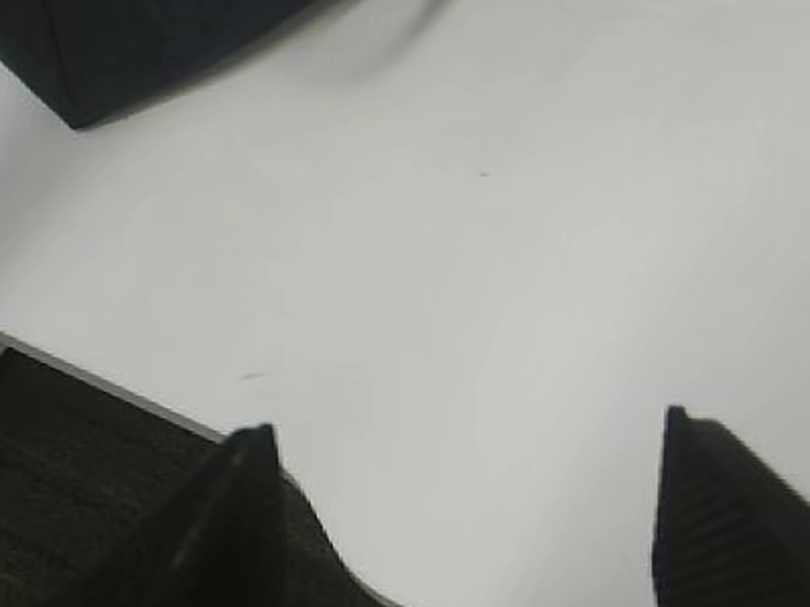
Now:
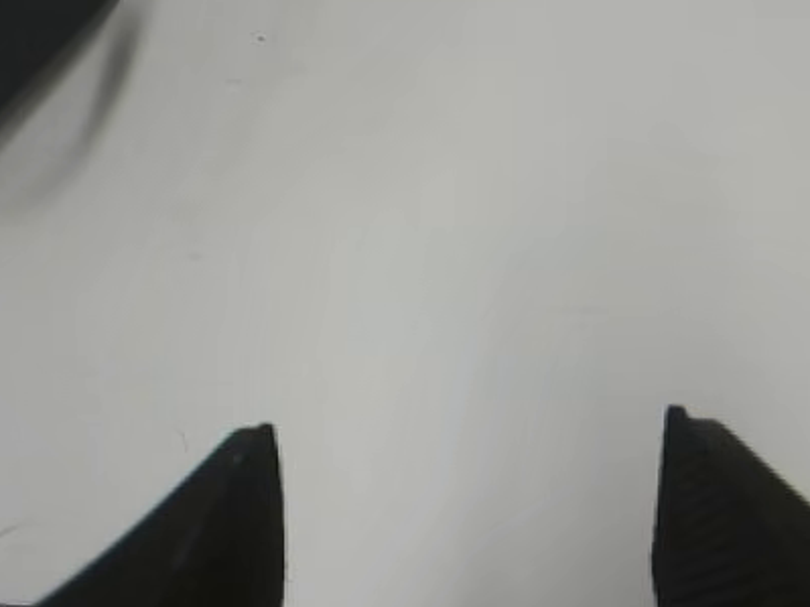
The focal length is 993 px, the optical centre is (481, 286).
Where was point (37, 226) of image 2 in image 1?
[350, 99]
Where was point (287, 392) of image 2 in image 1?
[533, 325]
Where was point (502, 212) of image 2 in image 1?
[798, 211]
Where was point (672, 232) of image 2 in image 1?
out of view
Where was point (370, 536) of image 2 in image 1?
[575, 490]
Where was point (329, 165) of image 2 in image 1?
[634, 115]
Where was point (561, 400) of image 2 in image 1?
[806, 423]
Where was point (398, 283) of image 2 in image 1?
[671, 252]
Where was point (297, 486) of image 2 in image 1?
[519, 417]
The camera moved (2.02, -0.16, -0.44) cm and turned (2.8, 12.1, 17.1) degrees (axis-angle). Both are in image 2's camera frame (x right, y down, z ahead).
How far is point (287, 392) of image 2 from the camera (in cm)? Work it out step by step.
Match in image 1: (533, 325)
Lens distortion: small
With the camera's turn undone = (533, 325) rotated by (-2.8, -12.1, -17.1) degrees = (342, 388)
Parallax in x = 342 - 287 = 55 px
Pixels from centre = 342 - 481 = -139 px
Depth = (focal length * move right - pixels from centre * move ahead) / parallax = (993 * 2.02 - (-139) * (-0.44)) / 55 = (2005.86 - 61.16) / 55 = 1944.7 / 55 = 35.4 cm
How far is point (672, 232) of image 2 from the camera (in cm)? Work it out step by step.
Match in image 1: out of view, so can't triangulate
Depth by eye: about 39.9 cm
